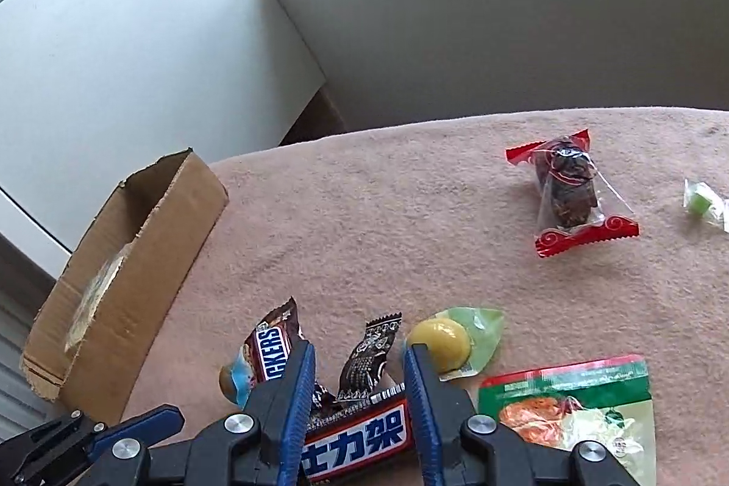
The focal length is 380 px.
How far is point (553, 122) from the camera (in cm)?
22.6
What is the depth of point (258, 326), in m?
0.22
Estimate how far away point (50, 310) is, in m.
0.31
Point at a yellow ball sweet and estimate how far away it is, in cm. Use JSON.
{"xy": [442, 342], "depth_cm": 16.0}
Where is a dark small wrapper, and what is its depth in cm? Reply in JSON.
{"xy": [369, 360], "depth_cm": 17.3}
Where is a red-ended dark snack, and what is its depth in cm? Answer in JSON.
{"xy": [566, 190], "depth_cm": 16.1}
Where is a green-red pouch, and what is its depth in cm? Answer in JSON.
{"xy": [574, 414], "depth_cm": 12.1}
